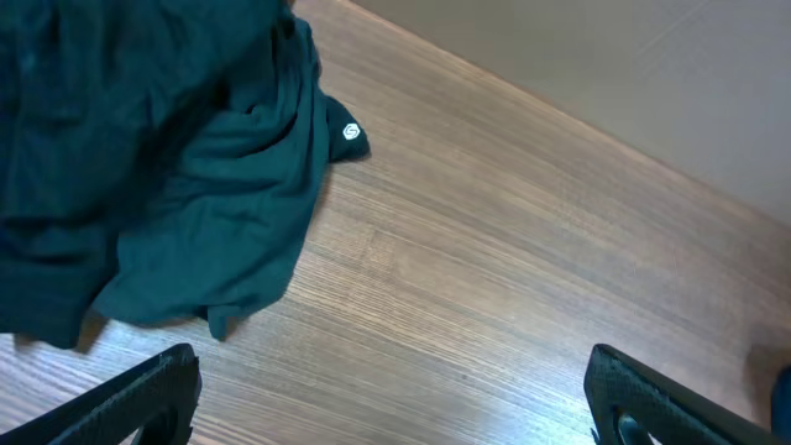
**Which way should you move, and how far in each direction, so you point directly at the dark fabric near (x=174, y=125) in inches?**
7.0 inches to the left, 0.1 inches up

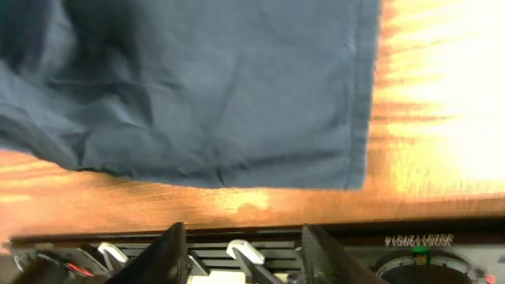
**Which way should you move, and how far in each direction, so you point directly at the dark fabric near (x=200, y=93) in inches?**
1.4 inches to the left, 1.0 inches up

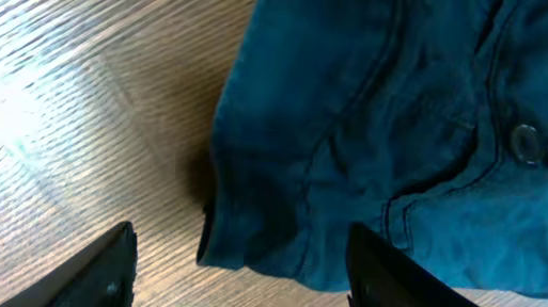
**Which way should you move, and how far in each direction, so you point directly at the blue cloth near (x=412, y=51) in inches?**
2.2 inches to the right, 1.6 inches up

